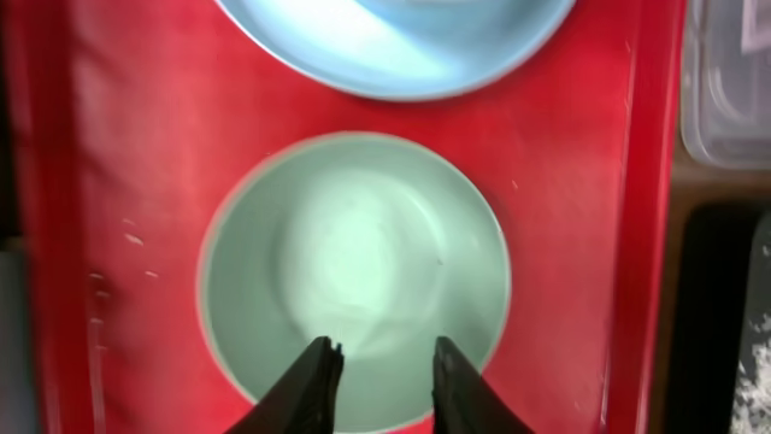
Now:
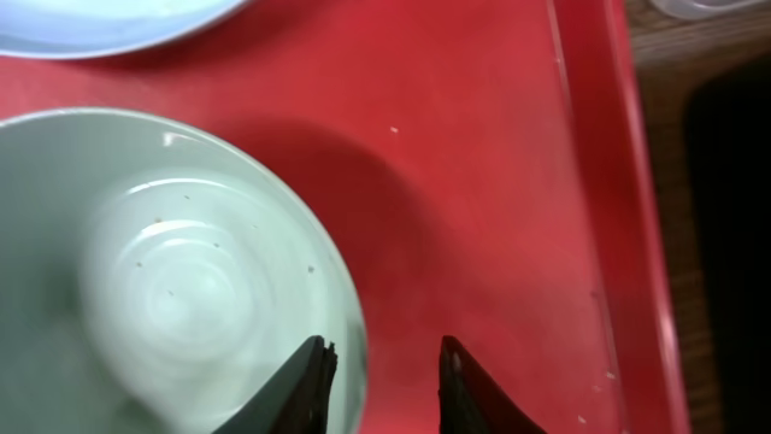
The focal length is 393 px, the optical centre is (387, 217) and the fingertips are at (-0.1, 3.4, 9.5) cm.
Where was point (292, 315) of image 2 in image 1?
[416, 290]
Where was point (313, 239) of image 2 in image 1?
[451, 244]
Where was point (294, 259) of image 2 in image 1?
[432, 253]
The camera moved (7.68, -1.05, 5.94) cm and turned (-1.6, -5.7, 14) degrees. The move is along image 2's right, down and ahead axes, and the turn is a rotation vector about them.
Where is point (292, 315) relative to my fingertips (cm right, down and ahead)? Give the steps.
In image 1: (416, 290)
Lens distortion: small
With the camera's turn undone = (416, 290) rotated by (1.6, 5.7, -14) degrees = (471, 266)
Disparity in x = 471 - 292 = 179 px
Pixels from centre = 471 - 387 = 84 px
Depth = (focal length * move right - pixels from centre * move ahead) / disparity = (393 * 7.68 - 84 * 5.94) / 179 = (3018.24 - 498.96) / 179 = 2519.28 / 179 = 14.1 cm
Right of the camera = (x - centre x) * depth / focal length = (292 - 387) * 14.1 / 393 = -3.4 cm
Down from the camera = (y - centre y) * depth / focal length = (315 - 217) * 14.1 / 393 = 3.5 cm
From the fingertips = (right, down, depth) - fingertips = (-3.4, 3.5, 14.1) - (-0.1, 3.4, 9.5) = (-3.3, 0.1, 4.6) cm
Would closing now pinch that exact spot? no
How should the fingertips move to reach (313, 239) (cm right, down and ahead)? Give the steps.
In image 1: (451, 244)
Lens distortion: small
With the camera's turn undone = (451, 244) rotated by (1.6, 5.7, -14) degrees = (495, 212)
Disparity in x = 495 - 313 = 182 px
Pixels from centre = 495 - 387 = 108 px
Depth = (focal length * move right - pixels from centre * move ahead) / disparity = (393 * 7.68 - 108 * 5.94) / 182 = (3018.24 - 641.52) / 182 = 2376.72 / 182 = 13.1 cm
Right of the camera = (x - centre x) * depth / focal length = (313 - 387) * 13.1 / 393 = -2.5 cm
Down from the camera = (y - centre y) * depth / focal length = (239 - 217) * 13.1 / 393 = 0.7 cm
From the fingertips = (right, down, depth) - fingertips = (-2.5, 0.7, 13.1) - (-0.1, 3.4, 9.5) = (-2.4, -2.7, 3.6) cm
Would closing now pinch that exact spot? no
